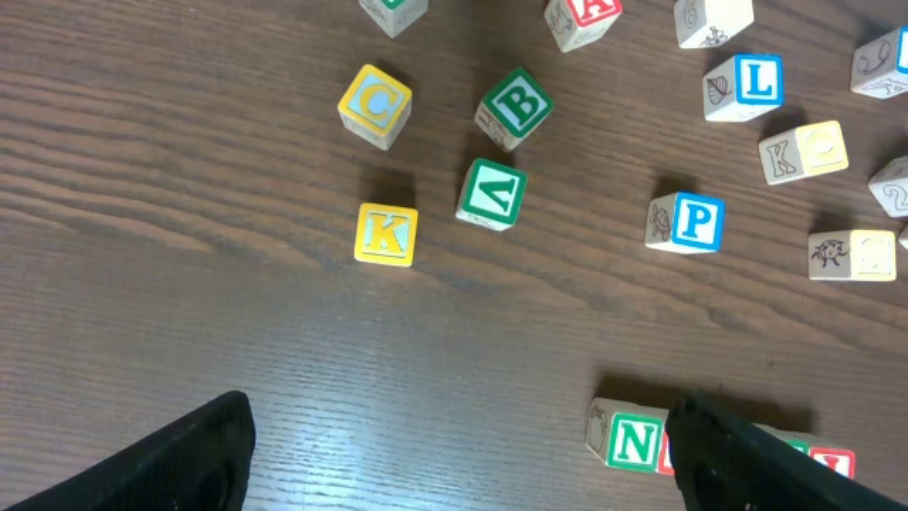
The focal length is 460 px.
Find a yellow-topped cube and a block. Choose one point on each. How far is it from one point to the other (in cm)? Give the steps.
Yellow-topped cube: pixel (386, 229), depth ≈ 24.0 cm
Block: pixel (518, 105), depth ≈ 25.1 cm
Difference in the image plane ≈ 9.8 cm
Depth difference = 25.1 − 24.0 = 1.1 cm
Straight-line distance = √(difference in the image plane² + depth difference²) = √(9.8² + 1.1²) = 9.9 cm
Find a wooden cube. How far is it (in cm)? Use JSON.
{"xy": [745, 84], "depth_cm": 26.7}
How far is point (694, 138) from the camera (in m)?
0.29
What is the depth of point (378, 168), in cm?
27.1
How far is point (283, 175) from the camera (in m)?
0.27
